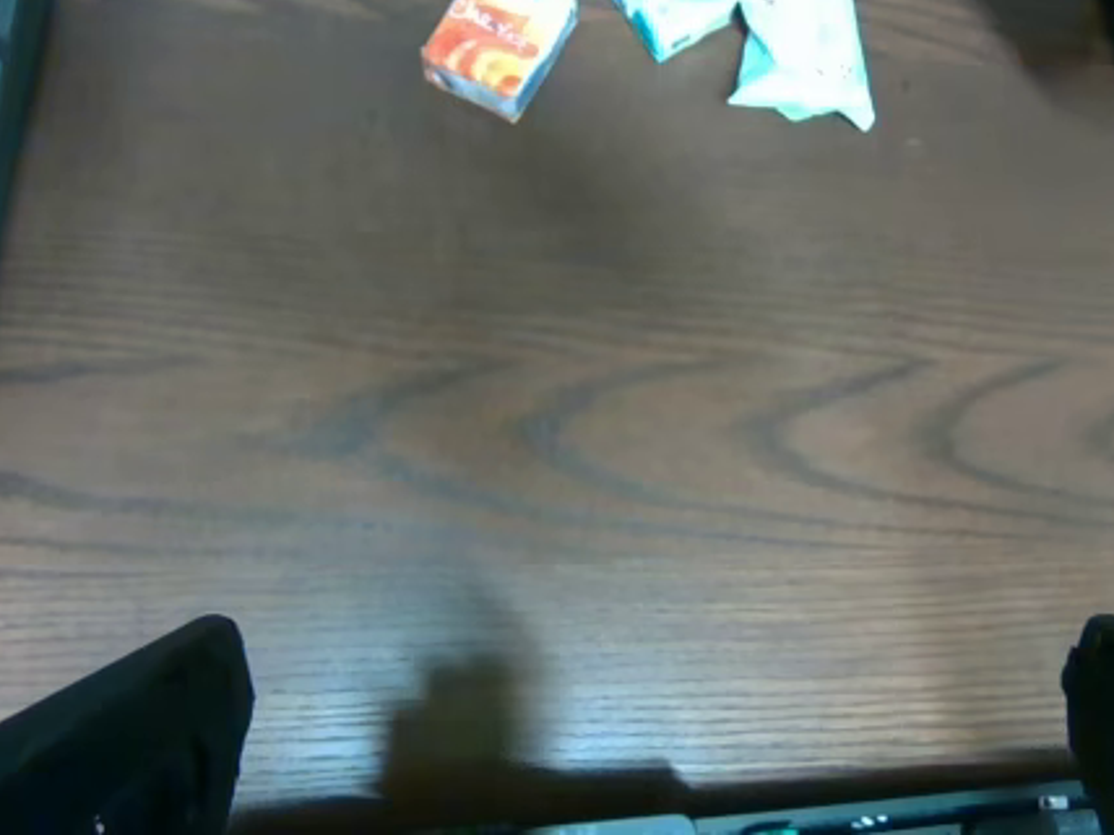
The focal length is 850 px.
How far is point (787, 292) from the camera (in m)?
0.446
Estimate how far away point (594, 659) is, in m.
0.391
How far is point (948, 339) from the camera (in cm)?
45.8
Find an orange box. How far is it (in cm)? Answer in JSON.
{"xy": [514, 14], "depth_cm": 42.1}
